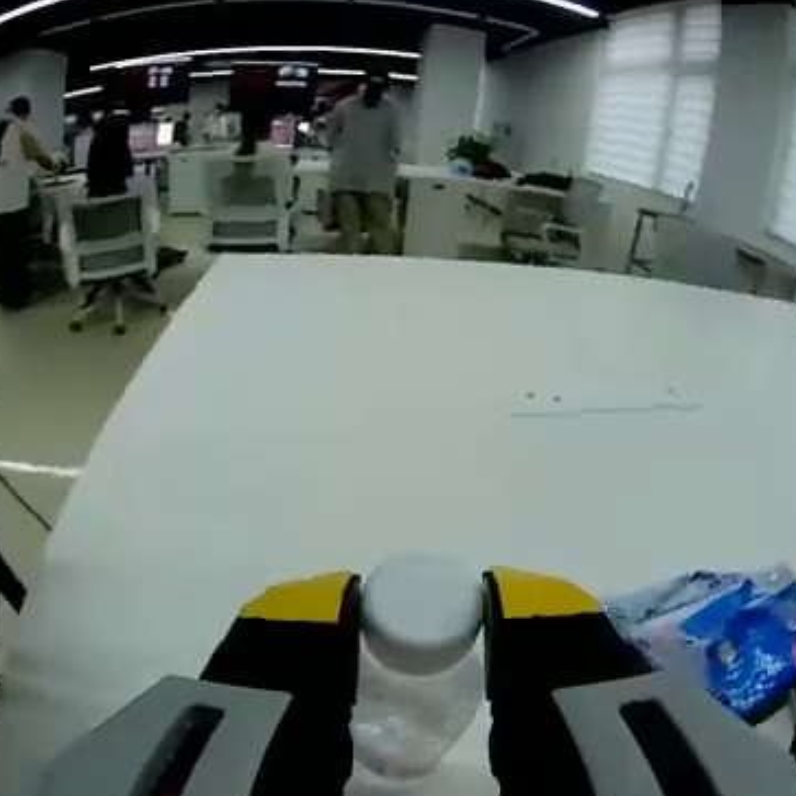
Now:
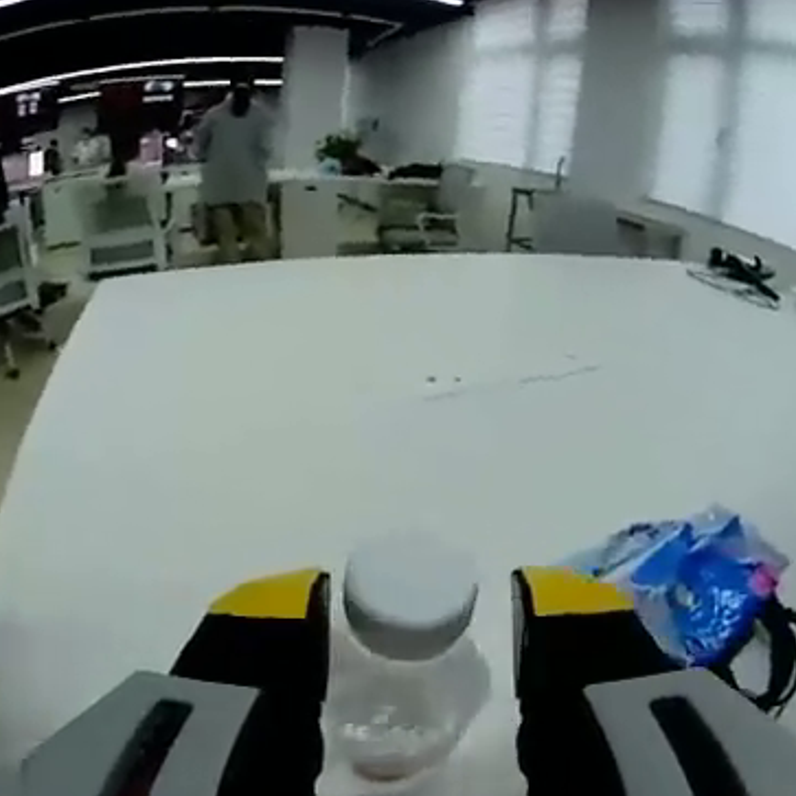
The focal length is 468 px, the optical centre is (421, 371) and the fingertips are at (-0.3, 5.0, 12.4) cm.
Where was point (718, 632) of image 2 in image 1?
[749, 695]
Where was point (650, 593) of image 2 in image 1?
[692, 643]
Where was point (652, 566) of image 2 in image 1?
[703, 617]
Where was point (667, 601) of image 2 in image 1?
[707, 655]
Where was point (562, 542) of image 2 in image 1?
[624, 578]
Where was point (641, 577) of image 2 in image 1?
[690, 627]
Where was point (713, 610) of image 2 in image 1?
[751, 672]
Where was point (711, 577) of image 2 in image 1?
[757, 638]
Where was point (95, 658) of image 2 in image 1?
[150, 613]
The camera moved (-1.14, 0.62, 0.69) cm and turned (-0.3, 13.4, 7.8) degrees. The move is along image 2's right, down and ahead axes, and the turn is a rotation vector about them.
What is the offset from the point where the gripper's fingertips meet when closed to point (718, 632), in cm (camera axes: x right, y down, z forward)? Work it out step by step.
Match in image 1: (749, 695)
Lens distortion: too large to triangulate
Depth by eye ≈ 21.9 cm
Right of the camera ≈ 19.0 cm
Down from the camera ≈ 16.7 cm
From the fingertips = (right, down, depth) - fingertips = (19.0, 16.7, 21.9) - (-0.3, 5.0, 12.4) = (19.3, 11.7, 9.5) cm
Would the fingertips close on that exact spot? no
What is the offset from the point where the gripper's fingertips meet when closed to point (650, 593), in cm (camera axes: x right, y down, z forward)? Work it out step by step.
Match in image 1: (692, 643)
Lens distortion: too large to triangulate
Depth by eye ≈ 23.0 cm
Right of the camera ≈ 13.5 cm
Down from the camera ≈ 13.1 cm
From the fingertips = (right, down, depth) - fingertips = (13.5, 13.1, 23.0) - (-0.3, 5.0, 12.4) = (13.8, 8.1, 10.6) cm
Would the fingertips close on that exact spot? no
